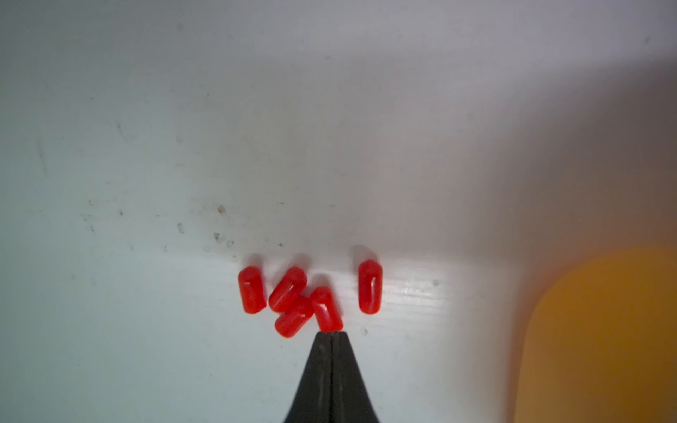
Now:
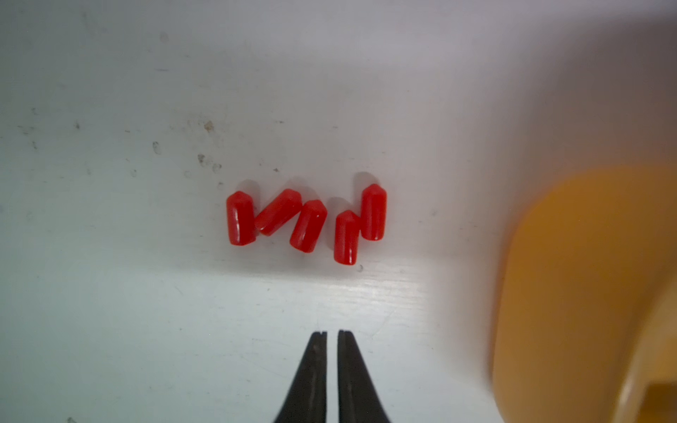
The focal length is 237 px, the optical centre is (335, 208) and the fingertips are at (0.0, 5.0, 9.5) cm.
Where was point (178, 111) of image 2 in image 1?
[195, 198]
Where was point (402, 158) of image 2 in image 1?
[398, 232]
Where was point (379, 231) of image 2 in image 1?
[375, 304]
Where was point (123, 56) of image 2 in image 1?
[149, 155]
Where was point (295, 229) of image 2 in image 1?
[300, 303]
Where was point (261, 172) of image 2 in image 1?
[268, 246]
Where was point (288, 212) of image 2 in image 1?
[293, 287]
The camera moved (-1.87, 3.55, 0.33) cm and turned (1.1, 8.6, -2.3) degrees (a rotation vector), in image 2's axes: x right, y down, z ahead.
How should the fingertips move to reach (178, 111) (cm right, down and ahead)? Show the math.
In image 1: (195, 198)
Lens distortion: small
Corrected for the turn = (195, 198) rotated by (-1.1, -8.6, 2.3) degrees = (143, 195)
Parallax in y = 195 - 111 = 84 px
Pixels from centre = 195 - 208 = -13 px
Depth = (focal length × move down - pixels from centre × move ahead) / parallax = (237 × 3.55 - (-13) × 0.33) / 84 = (841.35 - (-4.29)) / 84 = 845.64 / 84 = 10.1 cm
Right of the camera ≈ -6.7 cm
Down from the camera ≈ -3.9 cm
Offset = (right, down, depth) - fingertips = (-6.7, -3.9, 10.1) - (0.0, 5.0, 9.5) = (-6.7, -8.9, 0.6) cm
Between the fingers? no
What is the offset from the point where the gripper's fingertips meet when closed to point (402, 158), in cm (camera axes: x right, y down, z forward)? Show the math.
In image 1: (398, 232)
Lens distortion: small
Corrected for the turn = (398, 232) rotated by (-1.1, -8.6, 2.3) degrees = (360, 238)
Parallax in y = 238 - 158 = 80 px
Pixels from centre = 238 - 208 = 30 px
Depth = (focal length × move down - pixels from centre × move ahead) / parallax = (237 × 3.55 - 30 × 0.33) / 80 = (841.35 - 9.9) / 80 = 831.45 / 80 = 10.4 cm
Right of the camera = (x - centre x) × depth / focal length = (402 - 335) × 10.4 / 237 = 2.9 cm
Down from the camera = (y - centre y) × depth / focal length = (158 - 208) × 10.4 / 237 = -2.2 cm
Offset = (right, down, depth) - fingertips = (2.9, -2.2, 10.4) - (0.0, 5.0, 9.5) = (2.9, -7.2, 0.9) cm
Between the fingers? no
